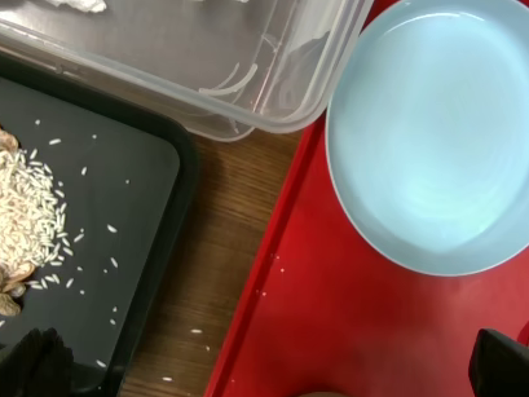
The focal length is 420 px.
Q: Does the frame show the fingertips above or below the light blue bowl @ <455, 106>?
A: below
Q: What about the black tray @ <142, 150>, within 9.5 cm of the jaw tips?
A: no
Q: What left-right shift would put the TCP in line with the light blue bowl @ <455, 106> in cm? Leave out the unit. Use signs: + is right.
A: 12.6
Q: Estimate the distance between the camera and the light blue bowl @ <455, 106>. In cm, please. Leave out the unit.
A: 28.6
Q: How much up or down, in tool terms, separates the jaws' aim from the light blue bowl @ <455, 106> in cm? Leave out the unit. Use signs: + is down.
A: -0.6
